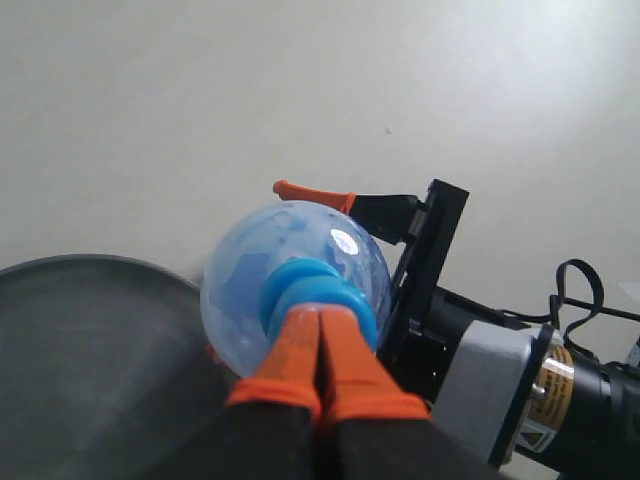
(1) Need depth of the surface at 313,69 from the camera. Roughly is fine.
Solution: 0.43 meters
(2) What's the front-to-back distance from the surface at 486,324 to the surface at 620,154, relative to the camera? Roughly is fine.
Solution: 0.28 meters
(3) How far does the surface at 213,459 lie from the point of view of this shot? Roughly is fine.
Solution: 0.06 meters
